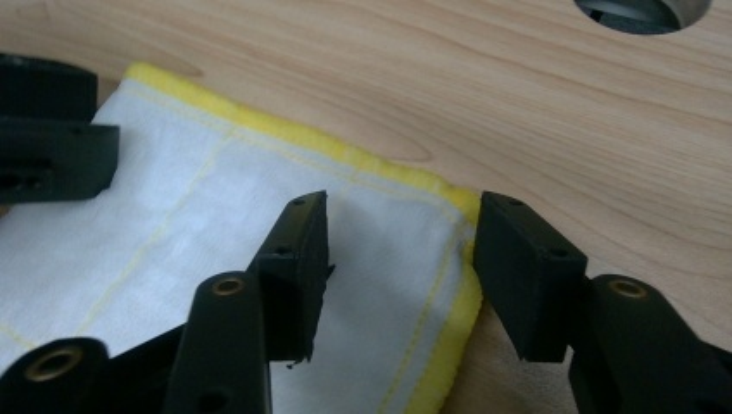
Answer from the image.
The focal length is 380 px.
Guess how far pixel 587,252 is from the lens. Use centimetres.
About 10.8 centimetres.
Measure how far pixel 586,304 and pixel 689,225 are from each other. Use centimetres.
Around 7.2 centimetres, point to point.
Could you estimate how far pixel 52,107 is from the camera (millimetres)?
Its depth is about 127 millimetres.
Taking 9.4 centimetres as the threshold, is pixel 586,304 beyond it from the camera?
nope
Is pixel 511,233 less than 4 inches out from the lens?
yep
